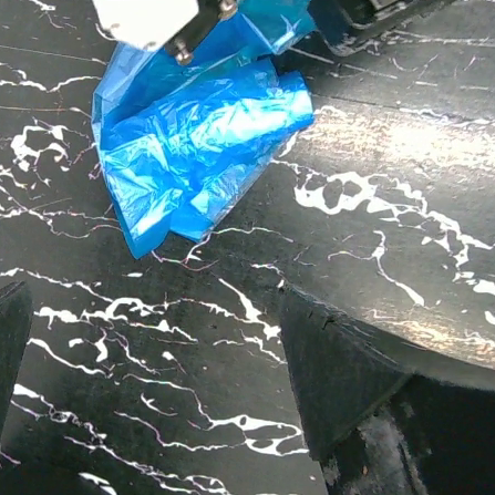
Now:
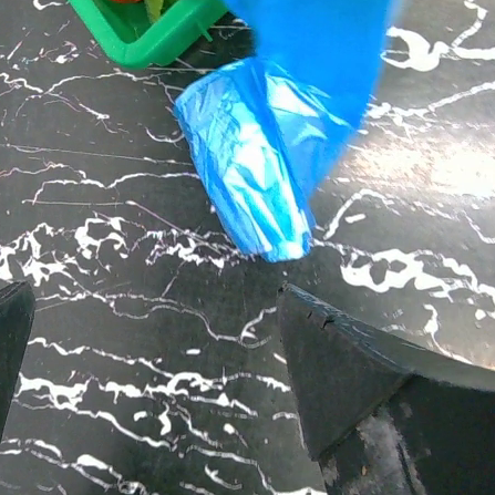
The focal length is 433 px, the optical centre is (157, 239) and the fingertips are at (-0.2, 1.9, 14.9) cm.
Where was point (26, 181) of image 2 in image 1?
out of view
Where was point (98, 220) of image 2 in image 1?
[37, 128]
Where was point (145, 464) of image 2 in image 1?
[79, 392]
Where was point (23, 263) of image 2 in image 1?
out of view
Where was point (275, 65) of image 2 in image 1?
out of view
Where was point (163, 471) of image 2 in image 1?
[97, 399]
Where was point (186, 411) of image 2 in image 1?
[124, 337]
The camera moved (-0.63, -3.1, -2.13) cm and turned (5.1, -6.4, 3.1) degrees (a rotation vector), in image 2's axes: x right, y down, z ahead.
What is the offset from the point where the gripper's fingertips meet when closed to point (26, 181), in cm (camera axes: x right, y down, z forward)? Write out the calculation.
In image 1: out of view, so can't triangulate
Depth by eye ≈ 34.6 cm
Right of the camera = (x - centre x) · depth / focal length = (26 - 157) · 34.6 / 433 = -10.5 cm
Down from the camera = (y - centre y) · depth / focal length = (181 - 239) · 34.6 / 433 = -4.6 cm
From the fingertips = (right, down, depth) - fingertips = (-10.5, -4.6, 34.6) - (-0.2, 1.9, 14.9) = (-10.3, -6.5, 19.7) cm
Between the fingers? no
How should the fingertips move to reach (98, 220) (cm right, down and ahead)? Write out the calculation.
In image 1: (37, 128)
Lens distortion: small
With the camera's turn undone = (37, 128) rotated by (-5.1, 6.4, -3.1) degrees = (85, 176)
Parallax in y = 176 - 220 = -44 px
Pixels from centre = 176 - 239 = -63 px
Depth = (focal length · move down - pixels from centre · move ahead) / parallax = (433 · (-3.1) - (-63) · (-2.13)) / (-44) = (-1342.3 - 134.19) / (-44) = -1476.49 / (-44) = 33.6 cm
Right of the camera = (x - centre x) · depth / focal length = (98 - 157) · 33.6 / 433 = -4.6 cm
Down from the camera = (y - centre y) · depth / focal length = (220 - 239) · 33.6 / 433 = -1.5 cm
From the fingertips = (right, down, depth) - fingertips = (-4.6, -1.5, 33.6) - (-0.2, 1.9, 14.9) = (-4.4, -3.4, 18.7) cm
Between the fingers? no
